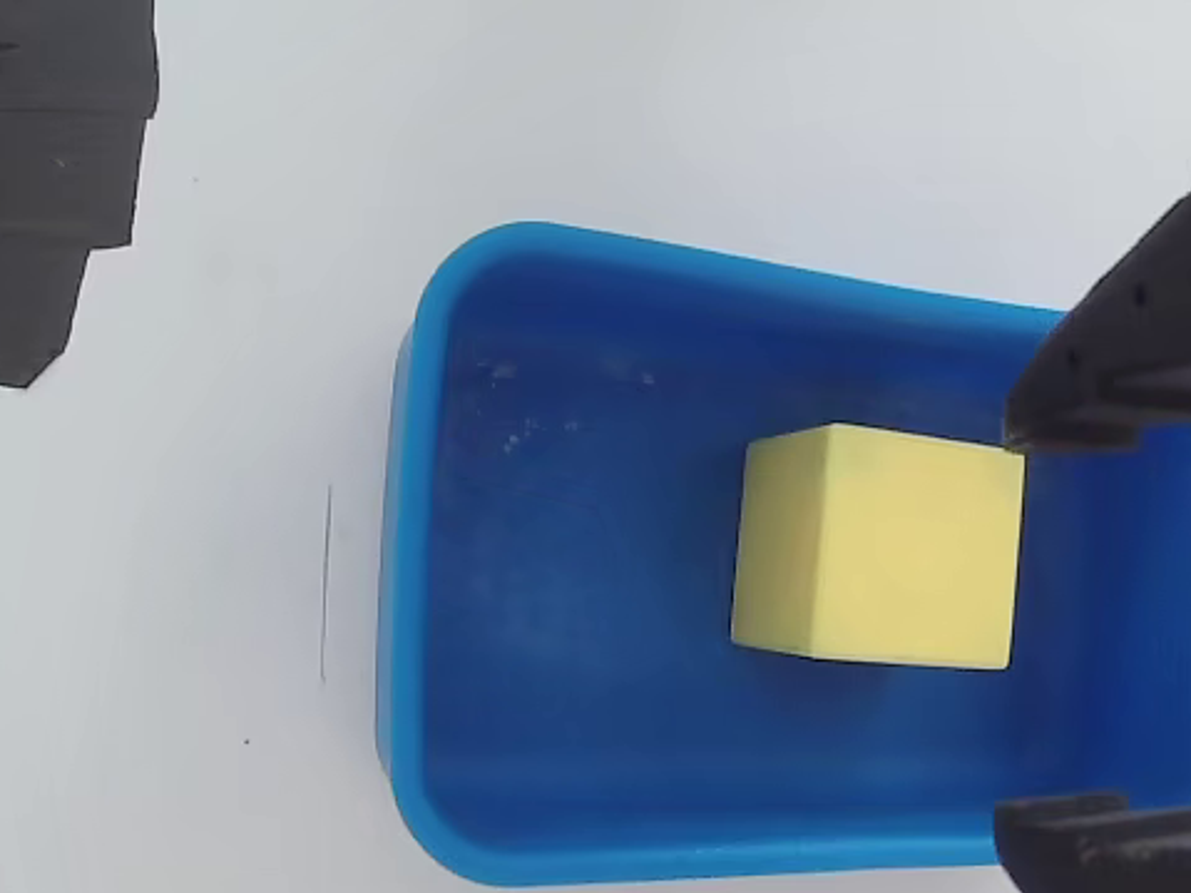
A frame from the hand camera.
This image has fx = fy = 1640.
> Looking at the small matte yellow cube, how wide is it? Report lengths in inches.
1.3 in
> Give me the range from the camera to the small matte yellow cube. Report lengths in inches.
9.1 in
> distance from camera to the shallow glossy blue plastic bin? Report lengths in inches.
9.6 in
